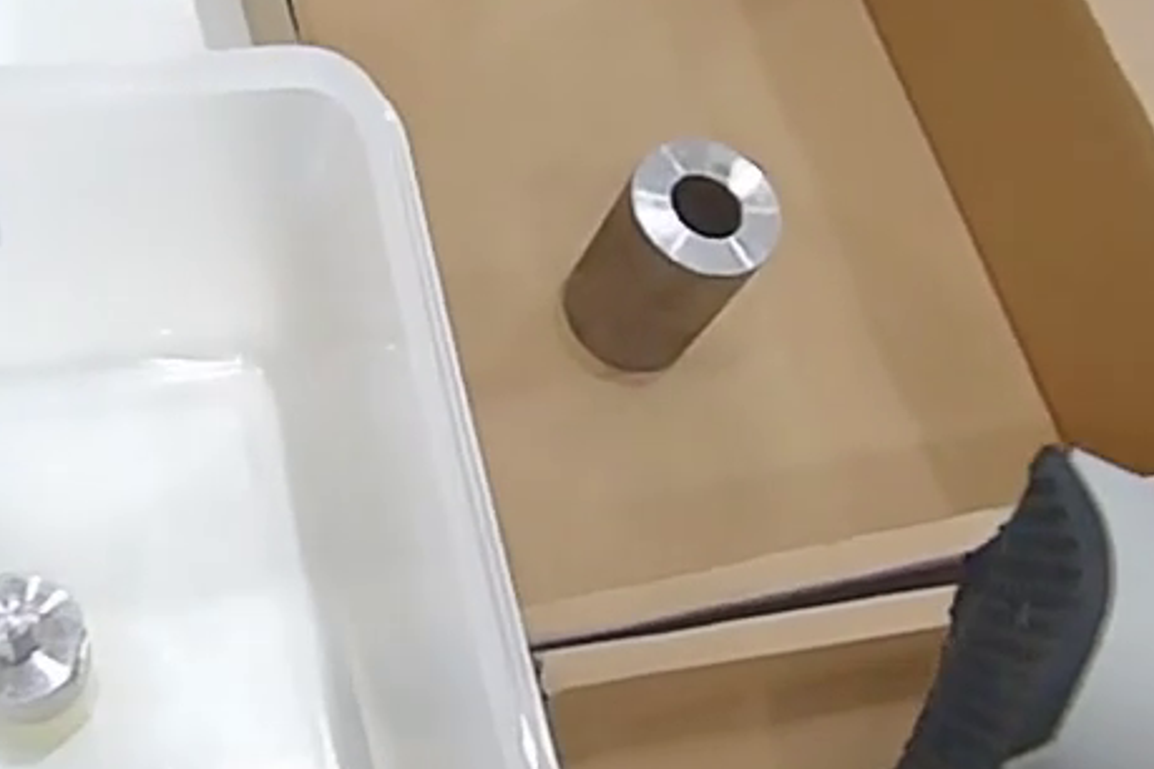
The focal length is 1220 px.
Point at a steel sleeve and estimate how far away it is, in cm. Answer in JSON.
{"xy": [677, 255], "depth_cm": 27.8}
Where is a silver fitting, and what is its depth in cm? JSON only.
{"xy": [18, 649], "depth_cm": 21.7}
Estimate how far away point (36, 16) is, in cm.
32.6
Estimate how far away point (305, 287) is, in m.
0.268
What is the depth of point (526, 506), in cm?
30.3
